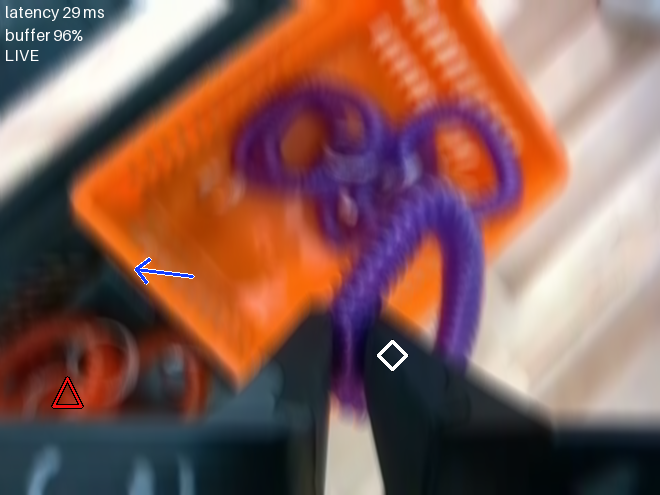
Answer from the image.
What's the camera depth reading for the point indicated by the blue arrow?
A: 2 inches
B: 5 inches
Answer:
B
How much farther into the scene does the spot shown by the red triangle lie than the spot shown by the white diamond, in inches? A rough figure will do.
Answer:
3 inches
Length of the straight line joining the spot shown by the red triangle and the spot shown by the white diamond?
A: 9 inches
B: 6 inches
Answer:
B
